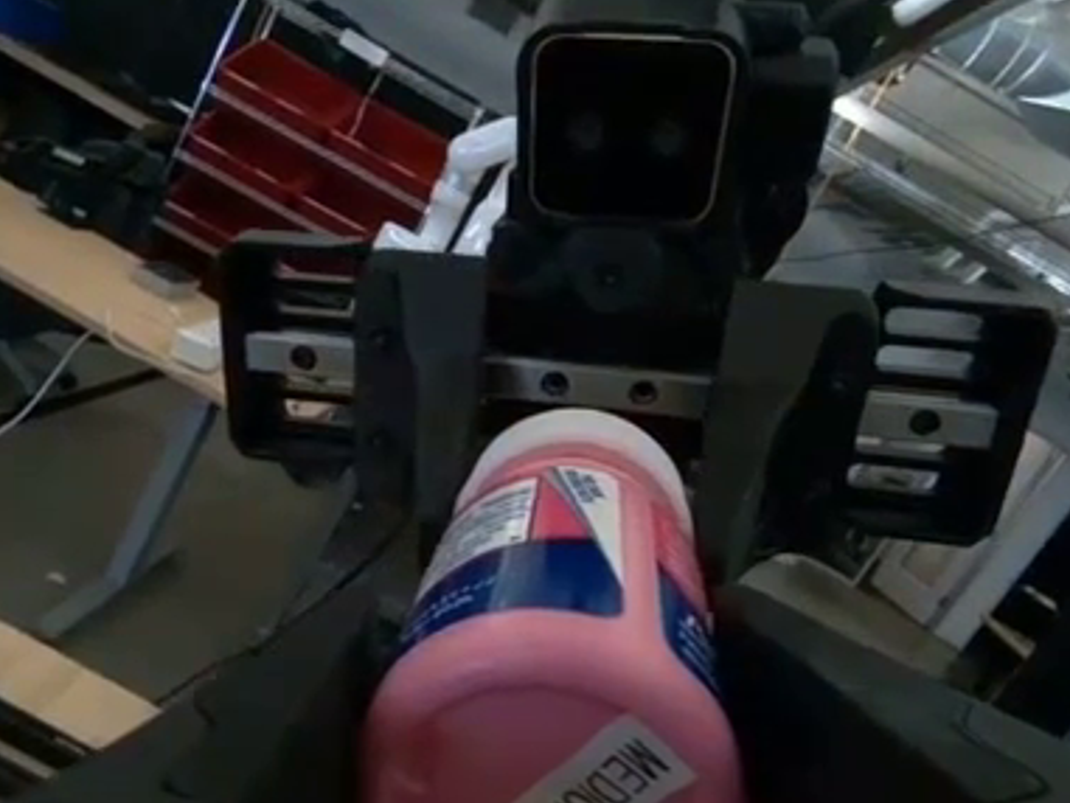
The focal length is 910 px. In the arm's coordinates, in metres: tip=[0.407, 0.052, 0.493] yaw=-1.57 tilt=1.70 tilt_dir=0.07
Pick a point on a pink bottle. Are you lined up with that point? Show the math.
Pink bottle: at (554, 790)
Going straight down, the gripper lands at: (553, 633)
Error right in the picture ≈ 0.000 m
Error up in the picture ≈ -0.029 m
Picture right, in the arm's axes = (cos(yaw), sin(yaw)) = (cos(-1.57), sin(-1.57)) = (0.001, -1.000)
Picture up, in the arm's axes = (-sin(yaw), cos(yaw)) = (1.000, 0.001)
Move = error right · picture right + error up · picture up = 0.000 · (0.001, -1.000) + (-0.029) · (1.000, 0.001) = (-0.029, 0.000) m
New position = tip + move = (0.407, 0.052) + (-0.029, 0.000) = (0.378, 0.052) m
Length of the move = √((-0.029)² + 0.000²) = 0.029 m
Lined up (within 0.02 m)? 0.029 ≥ 0.02, so no
